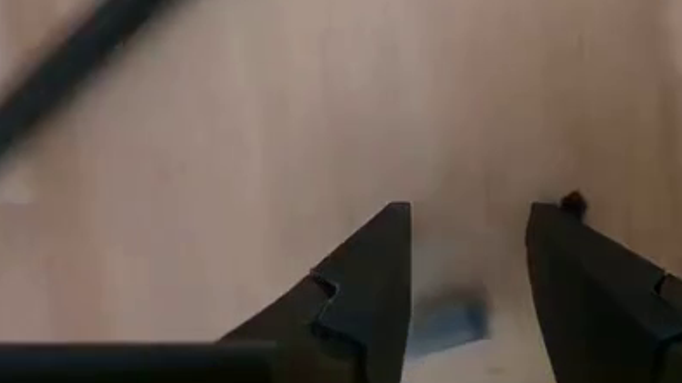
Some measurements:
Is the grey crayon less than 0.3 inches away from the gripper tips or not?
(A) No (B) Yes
(A) No
